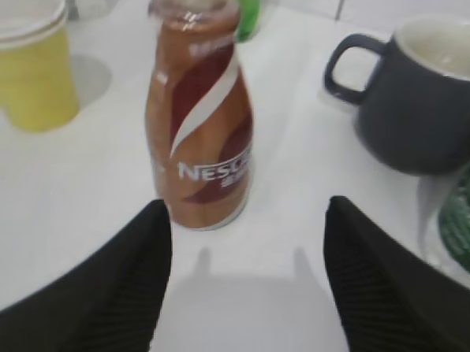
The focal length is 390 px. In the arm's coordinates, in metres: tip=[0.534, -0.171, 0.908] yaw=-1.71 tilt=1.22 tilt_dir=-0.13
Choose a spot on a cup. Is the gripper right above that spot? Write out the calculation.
Cup: pixel (431, 100)
Where the gripper would land: (251, 323)
Error right in the image ≈ 0.099 m
Error up in the image ≈ 0.096 m
Image right, in the arm's axes = (cos(yaw), sin(yaw)) = (cos(-1.71), sin(-1.71)) = (-0.139, -0.990)
Image up, in the arm's axes = (-sin(yaw), cos(yaw)) = (0.990, -0.139)
Move = error right × image right + error up × image up = 0.099 × (-0.139, -0.990) + 0.096 × (0.990, -0.139) = (0.081, -0.111) m
Goal = tip + move = (0.534, -0.171) + (0.081, -0.111) = (0.615, -0.282) m
Length of the move = √(0.081² + (-0.111)²) = 0.137 m
Lined up (within 0.02 m)? 0.137 ≥ 0.02, so no
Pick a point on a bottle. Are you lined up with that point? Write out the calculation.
Bottle: pixel (199, 113)
Where the gripper would land: (251, 323)
Error right in the image ≈ -0.019 m
Error up in the image ≈ 0.046 m
Image right, in the arm's axes = (cos(yaw), sin(yaw)) = (cos(-1.71), sin(-1.71)) = (-0.139, -0.990)
Image up, in the arm's axes = (-sin(yaw), cos(yaw)) = (0.990, -0.139)
Move = error right × image right + error up × image up = -0.019 × (-0.139, -0.990) + 0.046 × (0.990, -0.139) = (0.048, 0.012) m
Goal = tip + move = (0.534, -0.171) + (0.048, 0.012) = (0.582, -0.159) m
Length of the move = √(0.048² + 0.012²) = 0.049 m
Lined up (within 0.02 m)? 0.049 ≥ 0.02, so no
